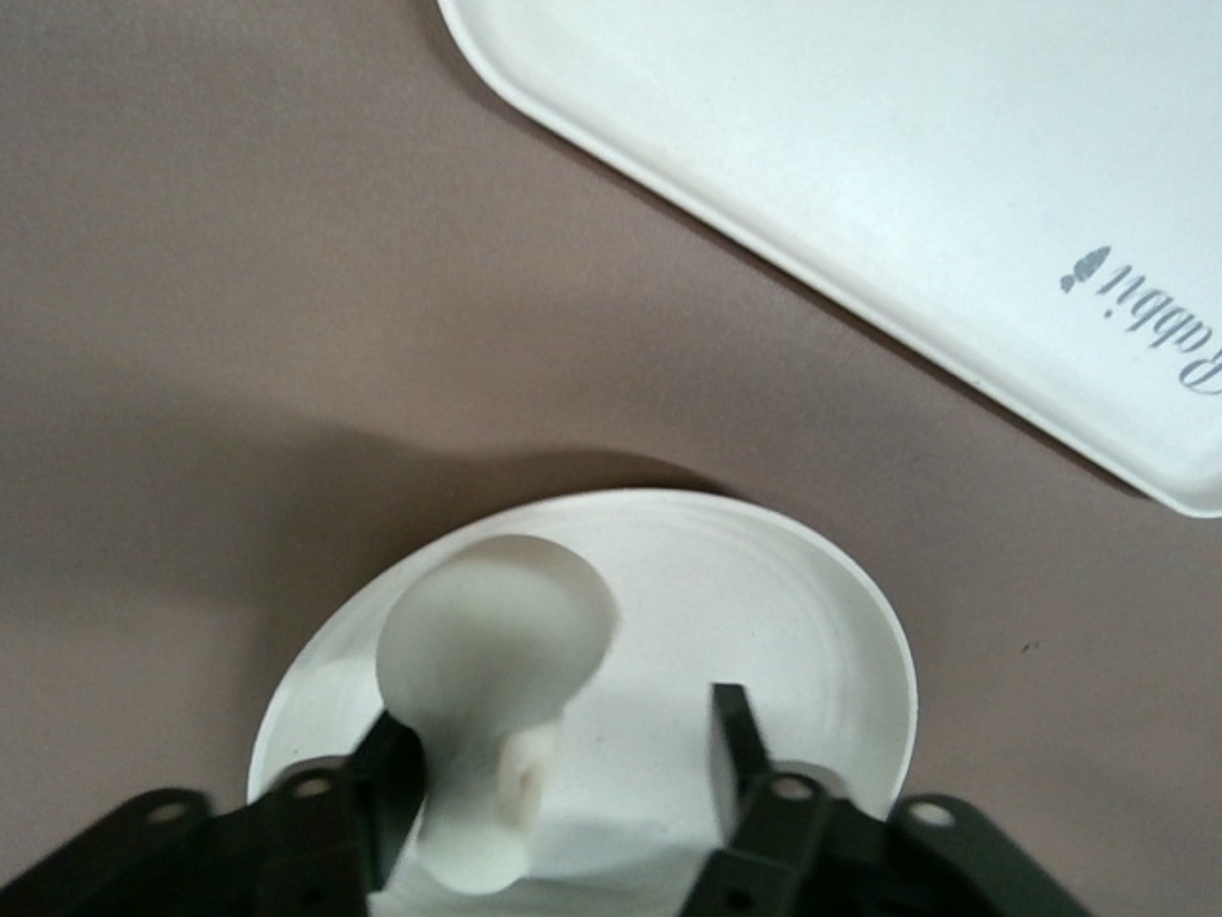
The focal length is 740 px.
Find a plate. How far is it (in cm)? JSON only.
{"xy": [764, 612], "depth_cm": 22.3}
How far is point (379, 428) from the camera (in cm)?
18.6
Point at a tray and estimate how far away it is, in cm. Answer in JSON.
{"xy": [860, 190], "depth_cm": 18.2}
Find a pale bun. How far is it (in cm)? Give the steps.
Location: (493, 696)
Edge pixels: (377, 670), (559, 736)
Size in the image = sqrt((559 - 377)^2 + (736 - 670)^2) = 194 px
True size: about 3.6 cm
Depth = focal length * true size / size in the image = 740 * 3.6 / 194 = 13.7 cm
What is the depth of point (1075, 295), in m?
0.206
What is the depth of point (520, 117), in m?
0.166
